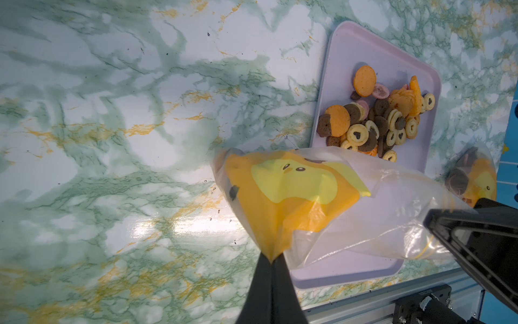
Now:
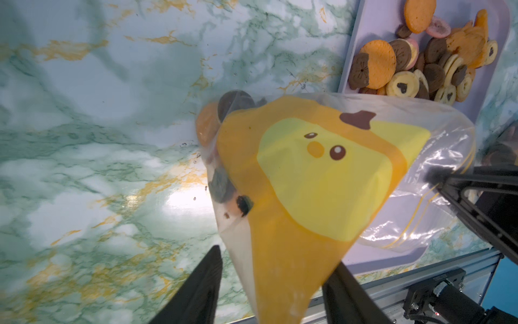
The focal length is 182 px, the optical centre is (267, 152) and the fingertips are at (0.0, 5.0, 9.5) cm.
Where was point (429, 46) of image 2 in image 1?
[375, 104]
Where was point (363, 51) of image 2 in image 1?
[326, 112]
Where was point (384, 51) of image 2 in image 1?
[341, 112]
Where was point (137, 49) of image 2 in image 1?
[180, 125]
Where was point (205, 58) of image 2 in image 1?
[220, 125]
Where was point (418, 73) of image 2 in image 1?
[369, 123]
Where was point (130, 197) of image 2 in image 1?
[169, 218]
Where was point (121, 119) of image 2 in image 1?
[167, 167]
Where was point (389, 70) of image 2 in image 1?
[345, 124]
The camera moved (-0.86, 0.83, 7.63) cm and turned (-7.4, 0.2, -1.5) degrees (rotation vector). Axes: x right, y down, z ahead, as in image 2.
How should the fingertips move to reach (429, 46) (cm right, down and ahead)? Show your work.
Match in image 1: (375, 104)
Lens distortion: small
Without the rotation = (375, 104) rotated by (7.4, -0.2, 1.5) degrees = (380, 81)
Parallax in x = 380 - 429 = -49 px
Pixels from centre = 380 - 267 = 113 px
Depth = (focal length * move right - pixels from centre * move ahead) / parallax = (182 * (-0.86) - 113 * 7.63) / (-49) = (-156.52 - 862.19) / (-49) = -1018.71 / (-49) = 20.8 cm
Right of the camera: about 18.6 cm
Down from the camera: about -11.4 cm
From the fingertips = (right, down, depth) - fingertips = (18.6, -11.4, 20.8) - (0.0, 5.0, 9.5) = (18.6, -16.4, 11.3) cm
Is that point where the fingertips would close? no
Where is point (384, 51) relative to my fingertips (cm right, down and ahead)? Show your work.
Match in image 1: (341, 112)
Lens distortion: small
Without the rotation = (341, 112) rotated by (7.4, -0.2, 1.5) degrees = (344, 89)
Parallax in x = 344 - 384 = -40 px
Pixels from centre = 344 - 267 = 77 px
Depth = (focal length * move right - pixels from centre * move ahead) / parallax = (182 * (-0.86) - 77 * 7.63) / (-40) = (-156.52 - 587.51) / (-40) = -744.03 / (-40) = 18.6 cm
Right of the camera: about 12.0 cm
Down from the camera: about -9.7 cm
From the fingertips = (right, down, depth) - fingertips = (12.0, -9.7, 18.6) - (0.0, 5.0, 9.5) = (12.0, -14.7, 9.1) cm
Is that point where the fingertips would close? no
